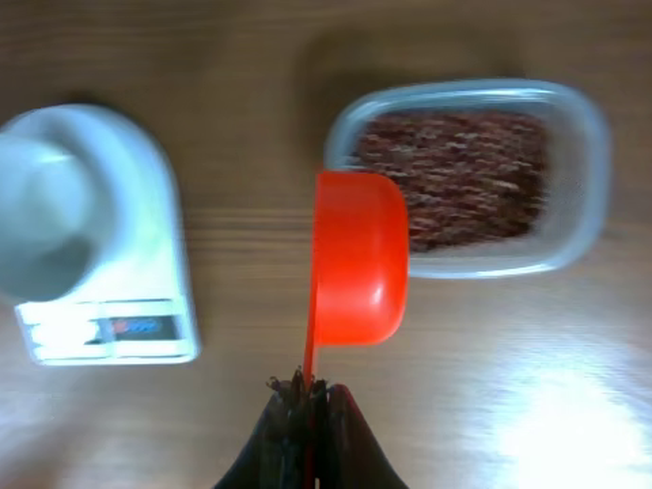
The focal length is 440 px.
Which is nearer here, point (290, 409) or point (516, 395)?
point (290, 409)

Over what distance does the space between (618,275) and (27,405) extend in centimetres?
54.4

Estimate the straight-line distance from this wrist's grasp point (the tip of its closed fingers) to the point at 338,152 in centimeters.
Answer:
20.5

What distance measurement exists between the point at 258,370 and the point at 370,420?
0.108 meters

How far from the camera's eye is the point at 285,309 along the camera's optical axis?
378 mm

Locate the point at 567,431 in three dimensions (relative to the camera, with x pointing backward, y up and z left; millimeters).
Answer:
(-371, -157, -202)

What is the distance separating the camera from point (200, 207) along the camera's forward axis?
0.369 metres

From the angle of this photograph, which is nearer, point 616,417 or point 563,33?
point 563,33

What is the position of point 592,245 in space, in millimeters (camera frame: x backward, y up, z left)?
(-340, -1, -205)

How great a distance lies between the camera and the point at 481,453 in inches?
15.06

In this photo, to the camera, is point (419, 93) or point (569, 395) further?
point (569, 395)

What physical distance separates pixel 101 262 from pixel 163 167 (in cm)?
9.2

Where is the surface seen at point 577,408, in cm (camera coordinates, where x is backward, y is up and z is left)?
(-36.6, -13.6, -20.9)

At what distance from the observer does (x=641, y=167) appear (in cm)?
32.6

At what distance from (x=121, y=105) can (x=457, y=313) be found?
0.325 m

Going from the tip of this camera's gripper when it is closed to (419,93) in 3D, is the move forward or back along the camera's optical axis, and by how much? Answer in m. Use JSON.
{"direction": "forward", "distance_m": 0.171}

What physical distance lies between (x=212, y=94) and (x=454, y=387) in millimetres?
314

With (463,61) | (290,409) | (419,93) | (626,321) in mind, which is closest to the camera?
(290,409)

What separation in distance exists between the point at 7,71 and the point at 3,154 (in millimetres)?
103

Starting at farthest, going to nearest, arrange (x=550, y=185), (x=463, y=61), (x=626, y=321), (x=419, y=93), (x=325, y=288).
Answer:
1. (x=626, y=321)
2. (x=463, y=61)
3. (x=550, y=185)
4. (x=419, y=93)
5. (x=325, y=288)

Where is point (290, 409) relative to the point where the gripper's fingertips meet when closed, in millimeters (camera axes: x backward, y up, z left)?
(16, 5, 5)

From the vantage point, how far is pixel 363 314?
12.4 cm

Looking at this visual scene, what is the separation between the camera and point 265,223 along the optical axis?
1.199 feet

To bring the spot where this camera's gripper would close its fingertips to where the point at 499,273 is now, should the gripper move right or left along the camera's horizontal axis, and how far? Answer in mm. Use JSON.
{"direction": "right", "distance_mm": 110}

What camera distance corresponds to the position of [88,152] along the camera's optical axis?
1.081 feet

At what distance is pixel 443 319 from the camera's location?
0.364m

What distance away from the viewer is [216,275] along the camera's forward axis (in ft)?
1.243
